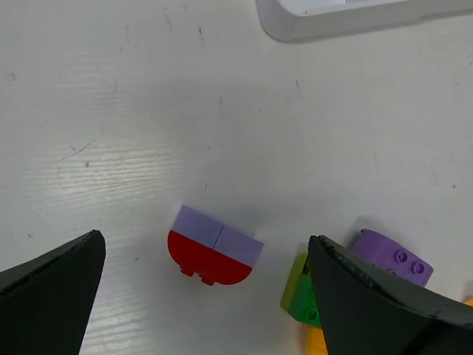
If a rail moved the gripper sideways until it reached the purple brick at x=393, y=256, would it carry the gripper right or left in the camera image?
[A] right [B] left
A
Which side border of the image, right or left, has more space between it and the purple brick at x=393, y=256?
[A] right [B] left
B
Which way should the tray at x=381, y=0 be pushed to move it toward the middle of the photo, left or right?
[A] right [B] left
B
